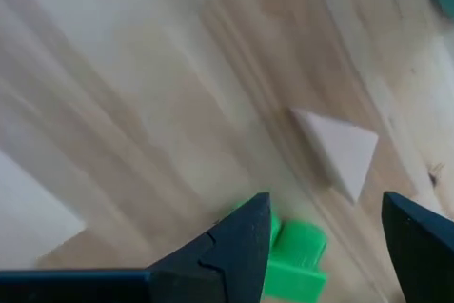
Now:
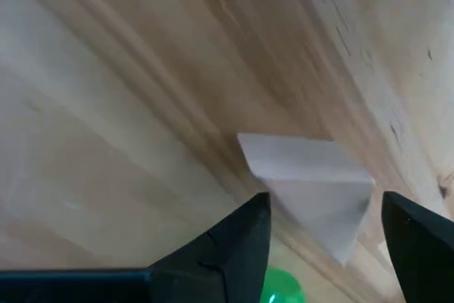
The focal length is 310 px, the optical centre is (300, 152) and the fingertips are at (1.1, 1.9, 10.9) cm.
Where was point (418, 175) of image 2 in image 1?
[411, 160]
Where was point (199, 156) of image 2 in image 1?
[265, 121]
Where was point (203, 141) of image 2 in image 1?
[269, 112]
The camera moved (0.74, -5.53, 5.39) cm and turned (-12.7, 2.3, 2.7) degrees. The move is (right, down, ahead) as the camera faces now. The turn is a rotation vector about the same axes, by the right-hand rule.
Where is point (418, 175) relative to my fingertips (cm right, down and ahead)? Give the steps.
Match in image 1: (411, 160)
Lens distortion: small
Corrected for the turn = (411, 160) rotated by (12.7, -2.3, -2.7) degrees = (398, 86)
Shift in y = 86 - 175 = -89 px
Pixels from centre = 86 - 152 = -66 px
Depth = (focal length · move down - pixels from centre · move ahead) / shift = (310 · (-5.53) - (-66) · 5.39) / (-89) = (-1714.3 - (-355.74)) / (-89) = -1358.56 / (-89) = 15.3 cm
Right of the camera = (x - centre x) · depth / focal length = (418 - 300) · 15.3 / 310 = 5.8 cm
Down from the camera = (y - centre y) · depth / focal length = (175 - 152) · 15.3 / 310 = 1.1 cm
From the fingertips = (right, down, depth) - fingertips = (5.8, 1.1, 15.3) - (1.1, 1.9, 10.9) = (4.7, -0.8, 4.4) cm
Would closing now pinch that exact spot? no
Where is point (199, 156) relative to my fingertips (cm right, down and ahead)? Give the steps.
Match in image 1: (265, 121)
Lens distortion: small
Corrected for the turn = (265, 121) rotated by (12.7, -2.3, -2.7) degrees = (247, 51)
Shift in y = 51 - 156 = -105 px
Pixels from centre = 51 - 152 = -101 px
Depth = (focal length · move down - pixels from centre · move ahead) / shift = (310 · (-5.53) - (-101) · 5.39) / (-105) = (-1714.3 - (-544.39)) / (-105) = -1169.91 / (-105) = 11.1 cm
Right of the camera = (x - centre x) · depth / focal length = (199 - 300) · 11.1 / 310 = -3.6 cm
Down from the camera = (y - centre y) · depth / focal length = (156 - 152) · 11.1 / 310 = 0.1 cm
From the fingertips = (right, down, depth) - fingertips = (-3.6, 0.1, 11.1) - (1.1, 1.9, 10.9) = (-4.7, -1.8, 0.2) cm
Would closing now pinch that exact spot? maybe
